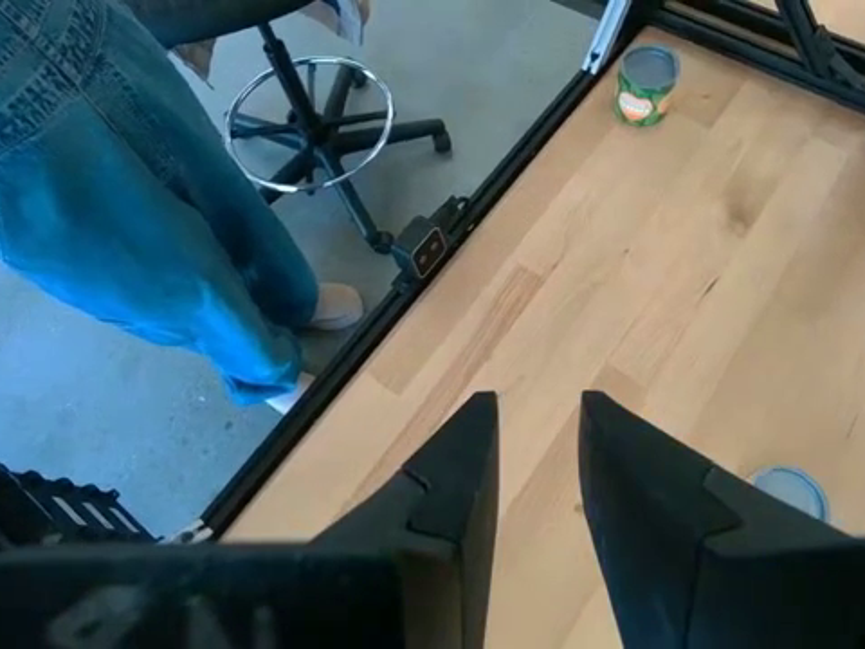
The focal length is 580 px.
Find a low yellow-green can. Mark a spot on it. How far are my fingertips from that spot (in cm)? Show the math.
Where the fingertips would meet: at (542, 419), depth ~ 10.9 cm
Low yellow-green can: at (649, 63), depth ~ 62.4 cm
Ahead = object depth - fingertip depth = 62.4 - 10.9 = 51.5 cm
Right of the fingertips ~ 16.7 cm
Down from the fingertips ~ -29.7 cm
Distance = sqrt(ahead**2 + right**2 + down**2) = sqrt(51.5**2 + 16.7**2 + (-29.7)**2) = 61.8 cm
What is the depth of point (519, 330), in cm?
57.1
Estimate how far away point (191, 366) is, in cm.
143.8
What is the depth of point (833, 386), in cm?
52.3
